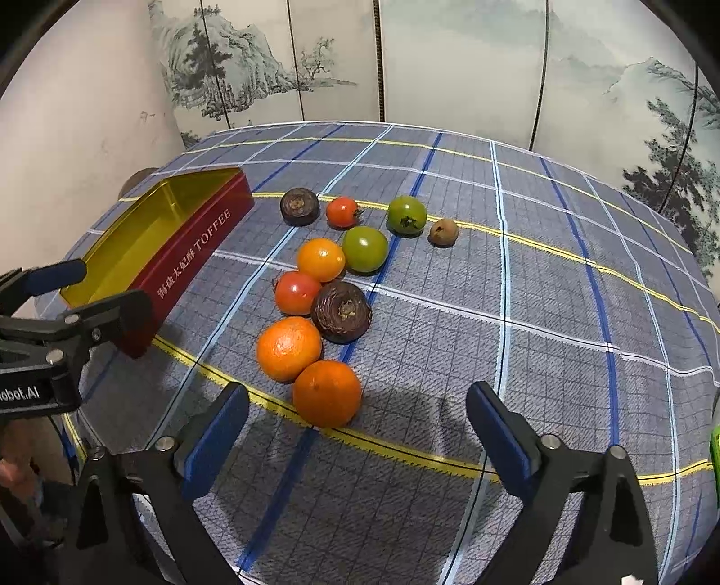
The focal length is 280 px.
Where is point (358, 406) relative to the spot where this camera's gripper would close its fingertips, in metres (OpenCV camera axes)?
(0.000, 0.018, 0.015)

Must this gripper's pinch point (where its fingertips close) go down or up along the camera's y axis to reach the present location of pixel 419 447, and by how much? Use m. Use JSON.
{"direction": "down", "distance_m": 0.044}

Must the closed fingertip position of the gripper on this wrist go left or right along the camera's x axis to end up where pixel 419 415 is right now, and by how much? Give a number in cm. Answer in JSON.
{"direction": "right", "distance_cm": 3.6}

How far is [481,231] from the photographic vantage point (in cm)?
25.0

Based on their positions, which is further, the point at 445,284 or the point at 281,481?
the point at 445,284

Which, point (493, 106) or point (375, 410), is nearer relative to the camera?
point (375, 410)

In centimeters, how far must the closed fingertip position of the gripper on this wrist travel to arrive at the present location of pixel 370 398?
3.7

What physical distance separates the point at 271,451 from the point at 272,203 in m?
0.273

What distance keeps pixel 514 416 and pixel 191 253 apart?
0.275 m

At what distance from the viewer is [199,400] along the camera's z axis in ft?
0.531

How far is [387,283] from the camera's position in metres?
0.214

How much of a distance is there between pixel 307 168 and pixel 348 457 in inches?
14.61

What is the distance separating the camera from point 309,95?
3.002 ft

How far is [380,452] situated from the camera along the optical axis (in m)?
0.139

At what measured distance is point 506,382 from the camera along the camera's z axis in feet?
0.516

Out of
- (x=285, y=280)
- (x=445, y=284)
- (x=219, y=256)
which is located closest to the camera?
(x=285, y=280)

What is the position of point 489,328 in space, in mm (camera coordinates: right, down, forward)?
(95, 16, 182)

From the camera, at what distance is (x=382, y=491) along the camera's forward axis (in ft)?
0.411

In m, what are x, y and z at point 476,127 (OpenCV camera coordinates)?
(0.372, -0.556, 0.672)

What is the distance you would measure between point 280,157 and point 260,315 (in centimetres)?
33.3

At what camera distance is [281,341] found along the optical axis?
0.489 feet

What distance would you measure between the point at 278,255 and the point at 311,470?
0.185 m

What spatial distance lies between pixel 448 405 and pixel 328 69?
1.142 metres

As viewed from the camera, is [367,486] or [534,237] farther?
[534,237]

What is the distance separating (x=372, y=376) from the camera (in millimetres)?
168

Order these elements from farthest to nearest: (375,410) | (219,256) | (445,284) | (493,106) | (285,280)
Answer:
(493,106) → (219,256) → (445,284) → (285,280) → (375,410)

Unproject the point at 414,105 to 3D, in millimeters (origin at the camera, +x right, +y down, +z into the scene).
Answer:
(181, -634, 695)
